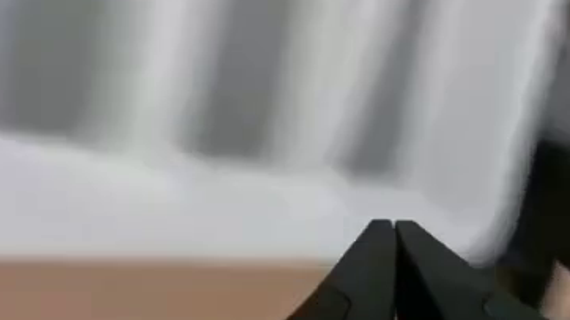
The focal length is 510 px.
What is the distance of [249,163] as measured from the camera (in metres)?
0.169

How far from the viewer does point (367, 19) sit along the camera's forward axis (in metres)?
0.174

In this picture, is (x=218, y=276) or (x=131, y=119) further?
(x=218, y=276)

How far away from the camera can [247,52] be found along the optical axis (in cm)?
16.0

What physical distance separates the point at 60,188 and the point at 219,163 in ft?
0.148

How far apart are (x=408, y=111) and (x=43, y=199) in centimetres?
12.5

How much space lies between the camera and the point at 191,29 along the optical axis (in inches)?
6.01

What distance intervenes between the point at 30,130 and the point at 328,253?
0.346 feet

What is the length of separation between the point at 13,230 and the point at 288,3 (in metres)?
0.101

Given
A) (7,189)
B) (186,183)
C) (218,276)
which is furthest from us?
(218,276)

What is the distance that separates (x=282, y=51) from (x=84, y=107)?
60 millimetres

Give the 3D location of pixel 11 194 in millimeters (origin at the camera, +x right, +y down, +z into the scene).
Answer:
(-70, 9, 141)

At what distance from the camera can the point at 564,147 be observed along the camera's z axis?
221 mm

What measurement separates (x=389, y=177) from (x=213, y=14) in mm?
90

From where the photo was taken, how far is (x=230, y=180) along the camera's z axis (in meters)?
0.167

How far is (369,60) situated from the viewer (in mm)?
180

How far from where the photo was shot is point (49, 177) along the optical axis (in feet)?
0.473

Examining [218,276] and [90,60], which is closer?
[90,60]

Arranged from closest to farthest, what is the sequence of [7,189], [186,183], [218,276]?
[7,189], [186,183], [218,276]

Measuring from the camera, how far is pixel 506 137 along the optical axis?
213mm

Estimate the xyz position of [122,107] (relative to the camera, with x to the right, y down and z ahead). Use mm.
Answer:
(-45, -15, 150)

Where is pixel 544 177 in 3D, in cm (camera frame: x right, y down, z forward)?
(10.8, 0.7, 20.2)

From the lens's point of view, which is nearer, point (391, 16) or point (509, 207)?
point (391, 16)
